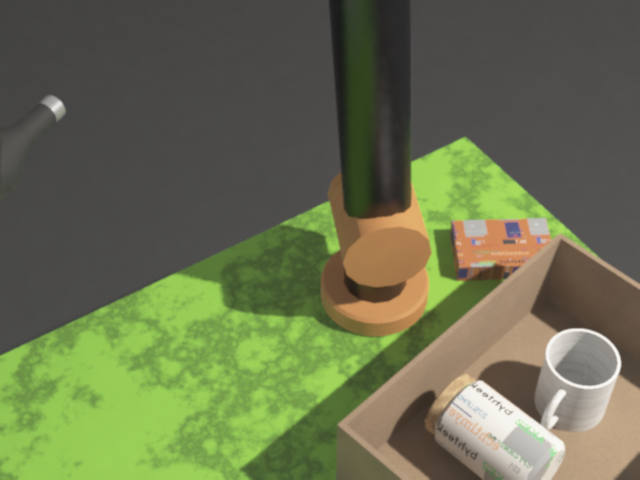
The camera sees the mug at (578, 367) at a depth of 1.34 meters.
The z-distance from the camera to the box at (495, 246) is 1.46 meters.
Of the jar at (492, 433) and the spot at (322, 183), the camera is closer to the jar at (492, 433).
